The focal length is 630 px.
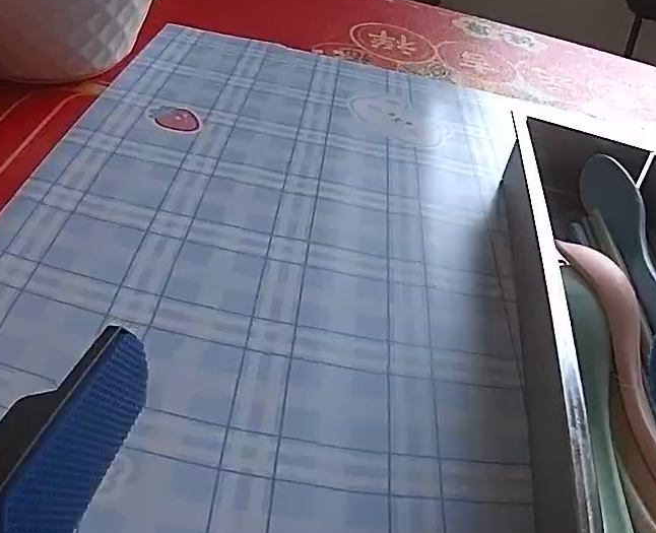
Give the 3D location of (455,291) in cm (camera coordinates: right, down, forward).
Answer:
(5.3, 1.1, 26.2)

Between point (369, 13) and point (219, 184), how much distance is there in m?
0.320

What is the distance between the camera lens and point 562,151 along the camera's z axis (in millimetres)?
328

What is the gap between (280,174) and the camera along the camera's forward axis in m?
0.305

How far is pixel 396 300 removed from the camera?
0.827 feet

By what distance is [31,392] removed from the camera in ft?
0.600

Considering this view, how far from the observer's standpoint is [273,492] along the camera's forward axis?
0.177m

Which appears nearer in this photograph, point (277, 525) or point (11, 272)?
point (277, 525)

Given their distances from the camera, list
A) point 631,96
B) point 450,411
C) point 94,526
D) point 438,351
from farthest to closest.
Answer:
1. point 631,96
2. point 438,351
3. point 450,411
4. point 94,526

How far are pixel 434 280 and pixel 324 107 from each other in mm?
154

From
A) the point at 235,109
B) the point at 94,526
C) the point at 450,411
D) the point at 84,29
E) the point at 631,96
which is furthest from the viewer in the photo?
the point at 631,96

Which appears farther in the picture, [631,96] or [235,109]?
[631,96]

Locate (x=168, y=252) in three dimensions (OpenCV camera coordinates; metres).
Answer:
(-0.064, -0.004, 0.246)

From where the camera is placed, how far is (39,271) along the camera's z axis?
0.729ft

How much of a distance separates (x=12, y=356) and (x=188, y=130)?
0.169 meters

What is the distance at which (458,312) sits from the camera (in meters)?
0.253

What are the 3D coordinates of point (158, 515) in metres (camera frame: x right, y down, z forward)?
(-0.048, 0.071, 0.163)

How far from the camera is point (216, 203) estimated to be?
27.6 cm

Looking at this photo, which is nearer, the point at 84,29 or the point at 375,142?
the point at 84,29

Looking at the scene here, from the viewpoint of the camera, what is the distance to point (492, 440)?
8.03 inches

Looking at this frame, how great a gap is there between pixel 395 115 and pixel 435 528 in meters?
0.268

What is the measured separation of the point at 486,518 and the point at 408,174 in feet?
0.644

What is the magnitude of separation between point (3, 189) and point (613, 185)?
0.987 feet
